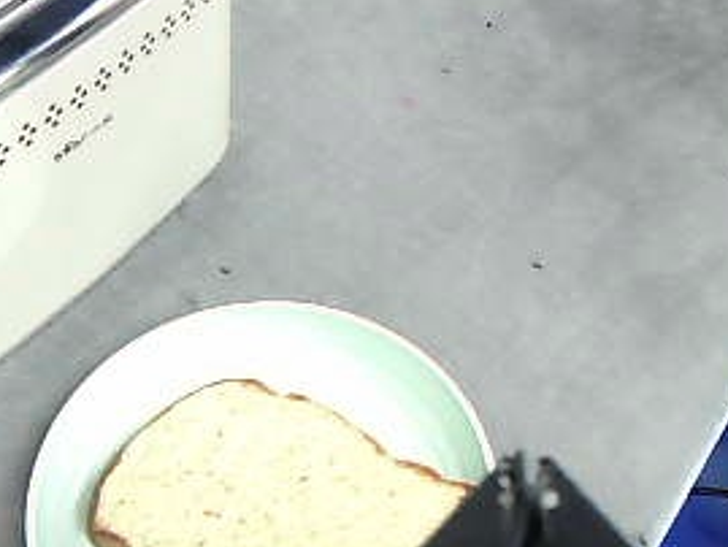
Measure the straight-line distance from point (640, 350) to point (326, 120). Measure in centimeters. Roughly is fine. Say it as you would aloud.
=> twenty-two centimetres
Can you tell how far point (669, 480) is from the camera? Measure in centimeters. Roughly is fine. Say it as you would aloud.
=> fifty-nine centimetres
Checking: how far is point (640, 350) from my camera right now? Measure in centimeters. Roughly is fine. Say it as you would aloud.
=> sixty-three centimetres
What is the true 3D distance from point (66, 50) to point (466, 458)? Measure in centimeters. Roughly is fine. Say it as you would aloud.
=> twenty-four centimetres
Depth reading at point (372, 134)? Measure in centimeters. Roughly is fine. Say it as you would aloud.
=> seventy-one centimetres
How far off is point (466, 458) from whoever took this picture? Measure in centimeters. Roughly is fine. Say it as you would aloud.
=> fifty-six centimetres
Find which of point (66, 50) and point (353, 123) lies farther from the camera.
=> point (353, 123)
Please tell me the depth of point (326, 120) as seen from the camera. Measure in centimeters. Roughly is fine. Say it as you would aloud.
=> seventy-one centimetres
